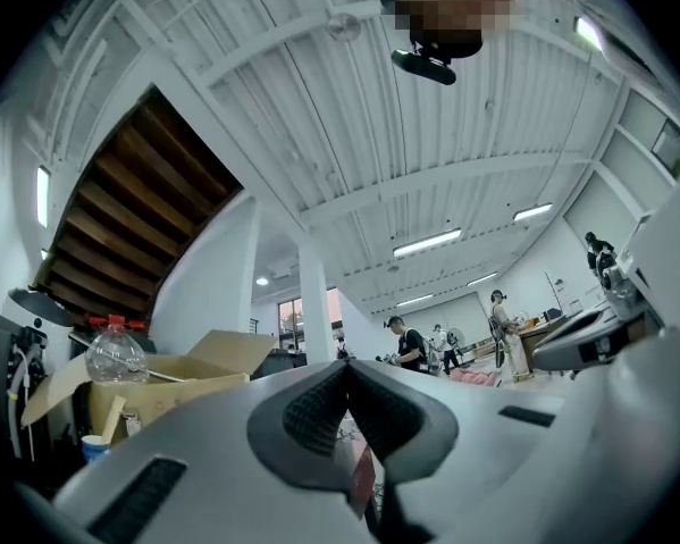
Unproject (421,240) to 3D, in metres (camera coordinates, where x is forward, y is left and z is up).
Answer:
(2.482, -1.263, 0.500)

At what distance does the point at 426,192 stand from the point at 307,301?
2.12 meters

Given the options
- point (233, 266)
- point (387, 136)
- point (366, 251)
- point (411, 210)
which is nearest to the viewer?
point (233, 266)

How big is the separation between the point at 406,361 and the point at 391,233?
1.96 meters

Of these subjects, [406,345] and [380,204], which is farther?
[380,204]

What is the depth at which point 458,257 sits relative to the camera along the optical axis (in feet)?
11.92

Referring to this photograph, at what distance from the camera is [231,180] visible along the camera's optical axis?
147.7cm

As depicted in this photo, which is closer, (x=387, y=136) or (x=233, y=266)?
(x=233, y=266)

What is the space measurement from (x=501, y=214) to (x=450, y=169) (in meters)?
2.06

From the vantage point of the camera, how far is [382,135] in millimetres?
1422

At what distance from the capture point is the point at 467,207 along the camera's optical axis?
2377 mm

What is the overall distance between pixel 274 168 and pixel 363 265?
247.1 cm

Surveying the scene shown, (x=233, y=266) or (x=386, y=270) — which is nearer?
(x=233, y=266)

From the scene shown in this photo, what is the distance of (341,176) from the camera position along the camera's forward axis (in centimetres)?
177.2

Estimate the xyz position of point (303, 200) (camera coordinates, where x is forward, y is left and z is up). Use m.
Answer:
(1.983, 0.442, 0.869)

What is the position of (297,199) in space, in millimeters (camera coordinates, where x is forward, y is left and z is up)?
(1955, 506, 874)

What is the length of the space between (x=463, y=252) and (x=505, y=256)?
2011 millimetres

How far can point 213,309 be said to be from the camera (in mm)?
1085

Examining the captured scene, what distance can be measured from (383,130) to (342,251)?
77.12 inches

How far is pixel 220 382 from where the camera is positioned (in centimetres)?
48.8

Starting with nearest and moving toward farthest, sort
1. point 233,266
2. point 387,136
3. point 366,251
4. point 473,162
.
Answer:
point 233,266, point 387,136, point 473,162, point 366,251

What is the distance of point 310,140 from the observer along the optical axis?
137.9 cm

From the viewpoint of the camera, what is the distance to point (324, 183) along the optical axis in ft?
5.96
